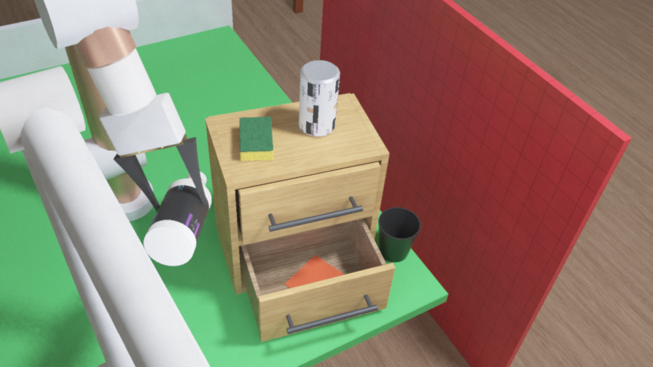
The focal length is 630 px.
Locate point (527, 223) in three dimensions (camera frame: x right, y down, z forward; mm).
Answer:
(484, 96, 1510)

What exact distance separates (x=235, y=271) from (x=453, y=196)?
0.79 meters

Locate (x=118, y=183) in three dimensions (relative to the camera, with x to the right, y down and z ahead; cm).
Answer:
(-42.9, -0.1, 129.4)

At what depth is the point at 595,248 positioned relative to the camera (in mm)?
2352

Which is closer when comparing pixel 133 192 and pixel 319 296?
pixel 319 296

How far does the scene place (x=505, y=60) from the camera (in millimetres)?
1397

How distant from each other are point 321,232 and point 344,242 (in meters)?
0.07

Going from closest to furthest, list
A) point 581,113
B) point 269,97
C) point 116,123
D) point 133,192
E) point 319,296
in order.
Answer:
point 116,123, point 319,296, point 581,113, point 133,192, point 269,97

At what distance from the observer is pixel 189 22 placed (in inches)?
72.63

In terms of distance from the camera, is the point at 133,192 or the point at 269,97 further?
the point at 269,97

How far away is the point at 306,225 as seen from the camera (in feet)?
3.73

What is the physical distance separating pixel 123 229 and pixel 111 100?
23.4 cm

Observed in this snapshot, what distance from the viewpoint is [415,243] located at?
2.04 m

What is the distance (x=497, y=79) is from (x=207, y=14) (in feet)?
2.93

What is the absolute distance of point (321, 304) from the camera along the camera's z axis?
1.12 meters

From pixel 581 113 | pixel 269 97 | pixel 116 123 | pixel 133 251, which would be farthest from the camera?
pixel 269 97

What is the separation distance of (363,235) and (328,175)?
0.21m

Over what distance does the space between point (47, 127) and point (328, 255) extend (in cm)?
73.6

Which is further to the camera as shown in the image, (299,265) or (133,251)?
(299,265)

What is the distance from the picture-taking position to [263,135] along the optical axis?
1066 millimetres

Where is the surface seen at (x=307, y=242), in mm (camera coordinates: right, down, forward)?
(-40, 120, 1283)

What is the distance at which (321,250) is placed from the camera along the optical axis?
1.30 metres

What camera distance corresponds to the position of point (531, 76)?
134.2cm
